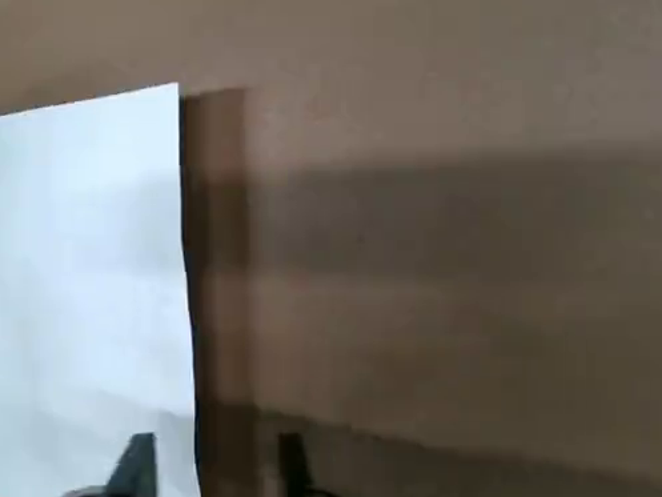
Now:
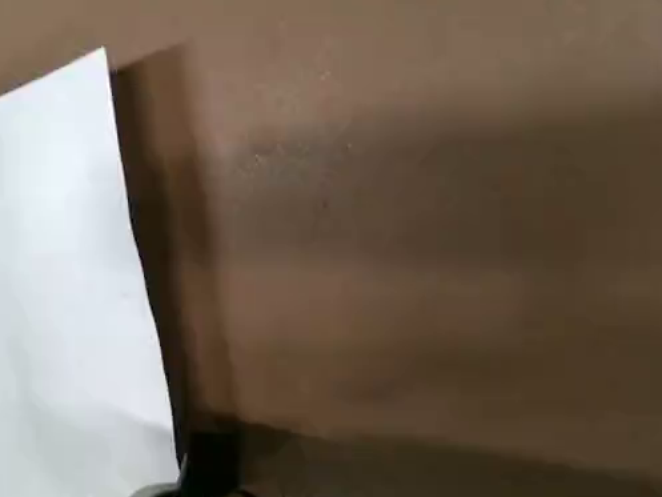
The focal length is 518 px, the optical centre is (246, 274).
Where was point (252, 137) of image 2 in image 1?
[298, 172]
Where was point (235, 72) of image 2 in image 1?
[290, 118]
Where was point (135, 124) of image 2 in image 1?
[188, 147]
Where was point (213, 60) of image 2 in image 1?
[271, 105]
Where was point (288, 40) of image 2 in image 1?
[341, 100]
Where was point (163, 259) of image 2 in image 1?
[199, 265]
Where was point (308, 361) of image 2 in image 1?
[326, 362]
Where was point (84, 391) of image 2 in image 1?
[102, 378]
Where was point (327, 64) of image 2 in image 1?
[372, 124]
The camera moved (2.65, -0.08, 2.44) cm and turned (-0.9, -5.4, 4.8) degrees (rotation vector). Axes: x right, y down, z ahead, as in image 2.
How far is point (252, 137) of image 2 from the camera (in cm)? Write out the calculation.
In image 1: (298, 172)
Lens distortion: small
With the camera's turn undone = (298, 172) rotated by (0.9, 5.4, -4.8) degrees = (339, 156)
Disparity in x = 339 - 252 = 87 px
Pixels from centre = 339 - 246 = 93 px
Depth = (focal length * move right - pixels from centre * move ahead) / disparity = (518 * 2.65 - 93 * 2.44) / 87 = (1372.7 - 226.92) / 87 = 1145.78 / 87 = 13.2 cm
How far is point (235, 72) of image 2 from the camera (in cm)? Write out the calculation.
In image 1: (290, 118)
Lens distortion: small
With the camera's turn undone = (290, 118) rotated by (0.9, 5.4, -4.8) degrees = (326, 102)
Disparity in x = 326 - 235 = 91 px
Pixels from centre = 326 - 246 = 80 px
Depth = (focal length * move right - pixels from centre * move ahead) / disparity = (518 * 2.65 - 80 * 2.44) / 91 = (1372.7 - 195.2) / 91 = 1177.5 / 91 = 12.9 cm
